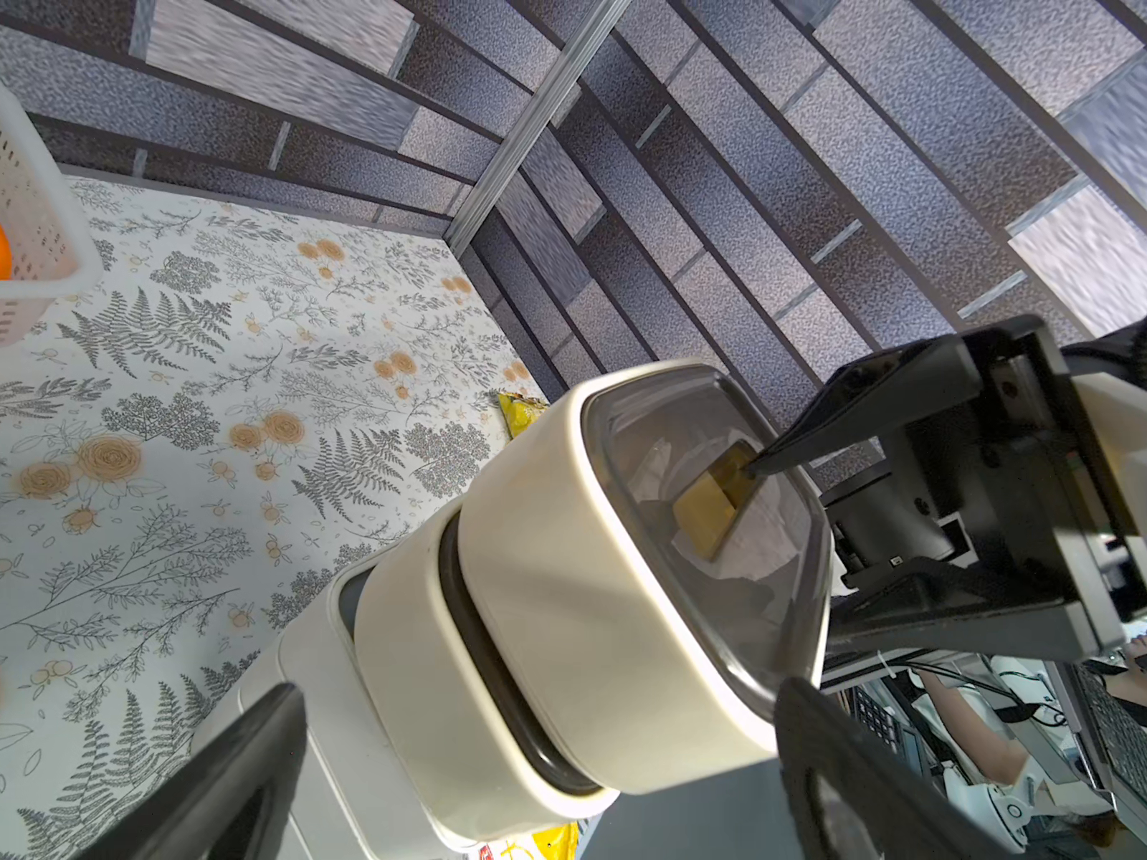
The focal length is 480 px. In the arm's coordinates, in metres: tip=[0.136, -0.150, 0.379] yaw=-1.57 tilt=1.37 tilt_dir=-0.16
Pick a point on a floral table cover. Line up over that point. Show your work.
Floral table cover: pixel (108, 491)
Where the gripper would land: below the picture
Offset right in the picture: about -0.154 m
Offset up in the picture: about 0.218 m
Picture right, in the arm's axes = (cos(yaw), sin(yaw)) = (cos(-1.57), sin(-1.57)) = (0.001, -1.000)
Picture up, in the arm's axes = (-sin(yaw), cos(yaw)) = (1.000, 0.001)
Move = offset right * picture right + offset up * picture up = -0.154 * (0.001, -1.000) + 0.218 * (1.000, 0.001) = (0.218, 0.154) m
New position = tip + move = (0.136, -0.150) + (0.218, 0.154) = (0.354, 0.004) m
Length of the move = sqrt(0.218^2 + 0.154^2) = 0.267 m
Lined up already (within 0.02 m)? 0.267 >= 0.02, so no
